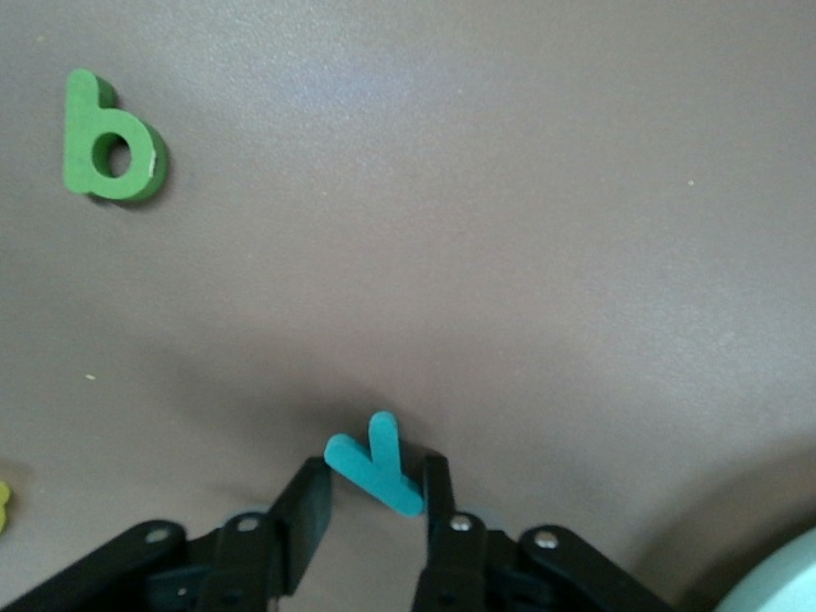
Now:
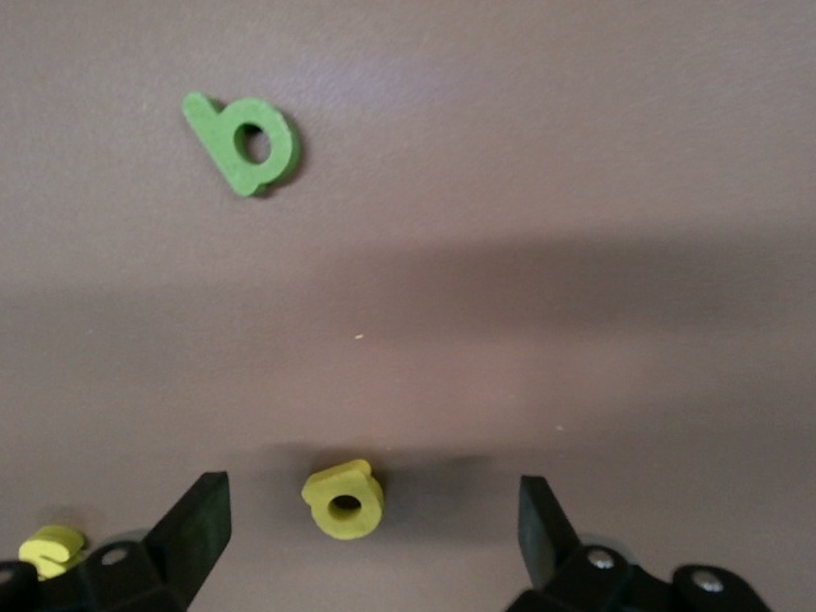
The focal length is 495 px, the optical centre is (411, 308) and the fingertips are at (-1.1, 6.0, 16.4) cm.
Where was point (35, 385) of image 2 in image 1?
out of view
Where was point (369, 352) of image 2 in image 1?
[89, 395]
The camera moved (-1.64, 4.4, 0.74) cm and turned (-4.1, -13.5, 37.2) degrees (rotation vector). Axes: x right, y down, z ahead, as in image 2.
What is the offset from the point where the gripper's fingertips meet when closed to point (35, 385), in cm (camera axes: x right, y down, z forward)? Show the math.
In image 1: out of view, so can't triangulate
Estimated depth: about 17.4 cm
Right of the camera: about -13.4 cm
Down from the camera: about 2.8 cm
Offset = (right, down, depth) - fingertips = (-13.4, 2.8, 17.4) - (-1.1, 6.0, 16.4) = (-12.3, -3.2, 1.0) cm
If I closed now, would that point be between the fingertips? no
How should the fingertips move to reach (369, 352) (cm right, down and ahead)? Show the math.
In image 1: (89, 395)
Lens distortion: small
Corrected for the turn = (89, 395) rotated by (4.1, 13.5, -37.2) degrees = (323, 477)
Disparity in y = 477 - 352 = 125 px
Pixels from centre = 477 - 308 = 169 px
Depth = (focal length * move down - pixels from centre * move ahead) / disparity = (495 * 4.4 - 169 * 0.74) / 125 = (2178 - 125.06) / 125 = 2052.94 / 125 = 16.4 cm
Right of the camera = (x - centre x) * depth / focal length = (369 - 411) * 16.4 / 495 = -1.4 cm
Down from the camera = (y - centre y) * depth / focal length = (352 - 308) * 16.4 / 495 = 1.5 cm
Offset = (right, down, depth) - fingertips = (-1.4, 1.5, 16.4) - (-1.1, 6.0, 16.4) = (-0.3, -4.5, 0.0) cm
If I closed now, would that point be between the fingertips? no
